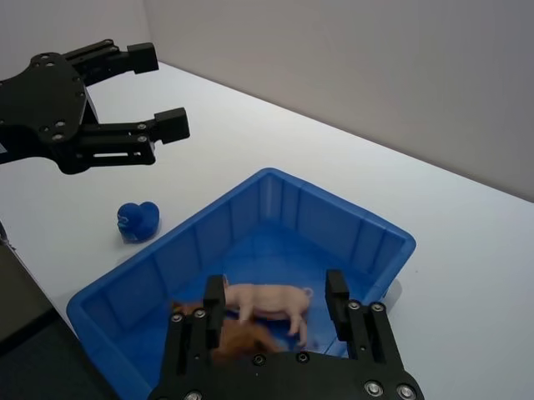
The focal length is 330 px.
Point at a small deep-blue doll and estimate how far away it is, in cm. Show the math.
Location: (137, 221)
Edges: (118, 223), (160, 221)
Size in pixels = sqrt((160 - 118)^2 + (223 - 221)^2) = 42 px
Physical size ≈ 4.6 cm
Distance from the camera = focal length * physical size / size in pixels = 330 * 4.6 / 42 = 36.1 cm
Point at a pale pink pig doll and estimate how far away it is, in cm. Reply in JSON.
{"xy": [263, 300], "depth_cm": 29.1}
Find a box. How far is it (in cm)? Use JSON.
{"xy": [360, 242], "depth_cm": 33.1}
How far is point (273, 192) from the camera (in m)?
0.38
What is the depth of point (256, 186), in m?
0.36
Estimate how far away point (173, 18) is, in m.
0.74
